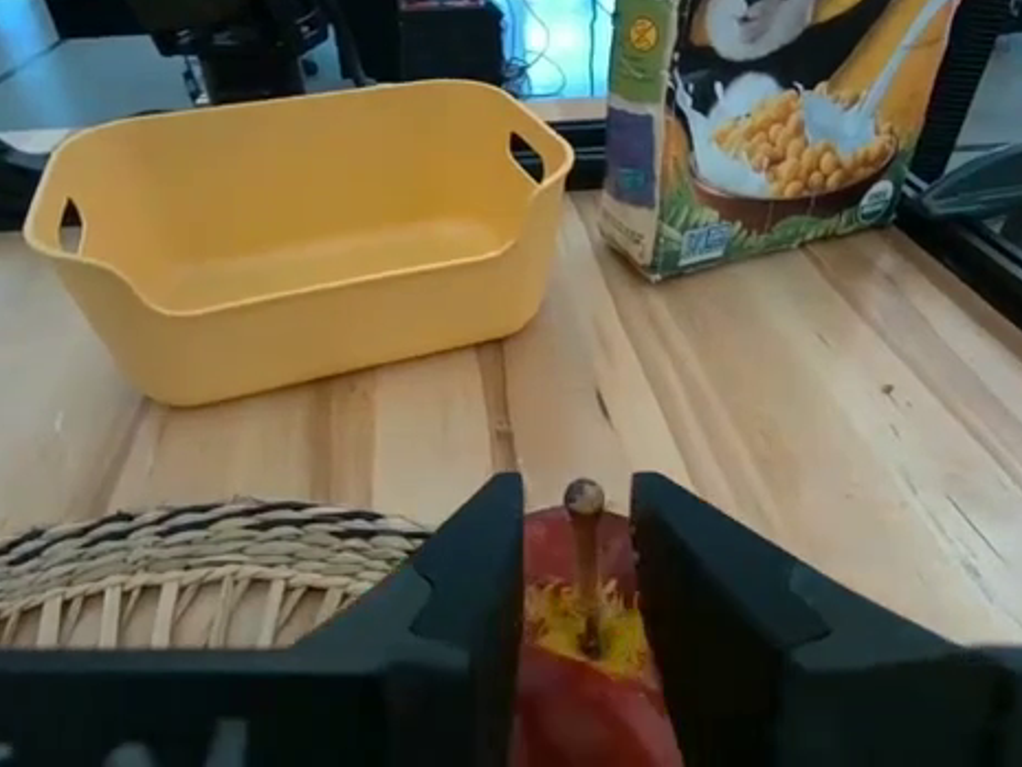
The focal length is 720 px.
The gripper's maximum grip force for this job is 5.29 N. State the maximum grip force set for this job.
The maximum grip force for this job is 5.29 N.
Quick one: depth of the yellow bin @ column 306, row 227? I need it in inches. Return JSON.
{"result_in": 14.6}
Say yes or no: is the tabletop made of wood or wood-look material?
Yes, it is.
How wide should I open the fingers to get around the yellow bin @ column 306, row 227? I need it in inches. Return JSON.
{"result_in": 7.1}
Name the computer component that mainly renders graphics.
The GPU
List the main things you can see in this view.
Yellow bin, cereal box, red apple, woven item, wooden table, gripper fingers
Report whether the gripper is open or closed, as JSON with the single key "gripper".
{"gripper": "open"}
